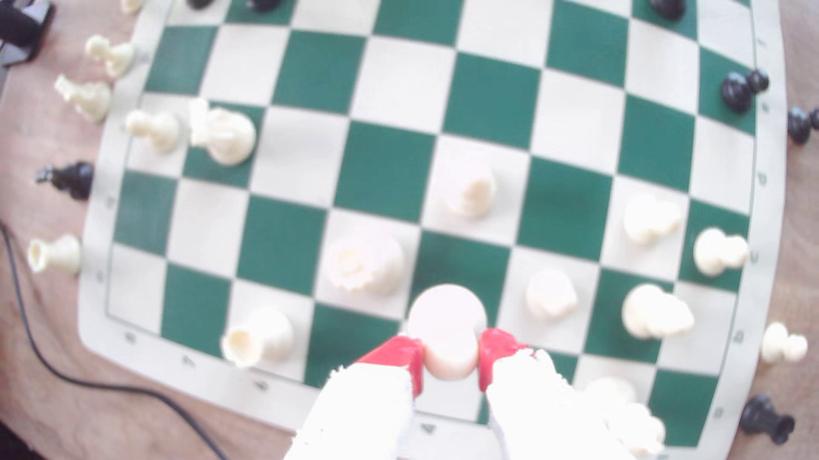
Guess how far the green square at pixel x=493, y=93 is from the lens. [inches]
About 8.2 in from the camera.
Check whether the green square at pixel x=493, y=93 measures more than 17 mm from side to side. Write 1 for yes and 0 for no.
1
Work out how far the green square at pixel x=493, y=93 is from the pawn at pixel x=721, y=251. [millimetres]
Straight line: 116 mm.
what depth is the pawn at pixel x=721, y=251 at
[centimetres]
18.6 cm from the camera.
